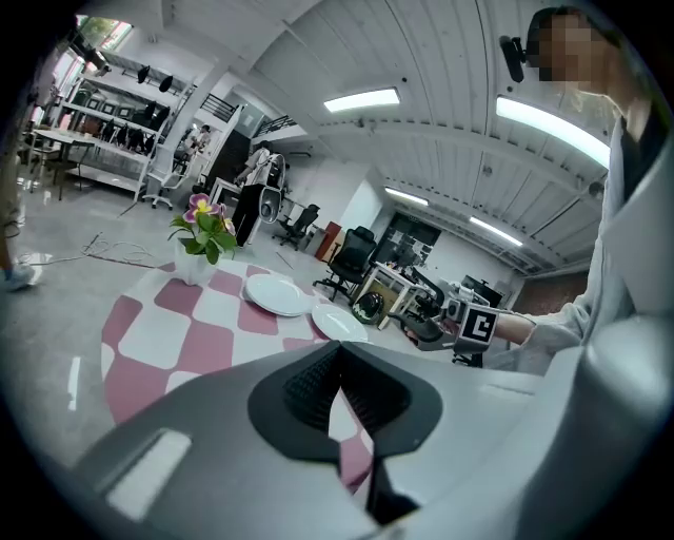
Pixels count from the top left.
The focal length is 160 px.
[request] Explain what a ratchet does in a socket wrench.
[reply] It lets the handle swing back freely in one direction while turning the fastener in the other.
[request] Need depth of point (276, 134) from the camera.
[reply] 4.27 meters
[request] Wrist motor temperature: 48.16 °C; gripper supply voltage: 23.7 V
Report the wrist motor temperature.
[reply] The wrist motor temperature is 48.16 °C.
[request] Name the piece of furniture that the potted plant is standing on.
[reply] The table with the pink and white checks
[request] Please report the distance between the lens and point (312, 269).
[reply] 2.97 meters
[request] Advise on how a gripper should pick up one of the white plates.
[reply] Grip it gently by the rim and keep it level
[request] Next, the distance between point (312, 269) and the spot located at (207, 227).
[reply] 2.79 meters
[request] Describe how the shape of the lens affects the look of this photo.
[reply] It's a wide fisheye view, with straight lines bent into curves and dark corners around the edge.
[request] How far away from the viewer does the spot located at (207, 227) sit?
[reply] 0.20 meters
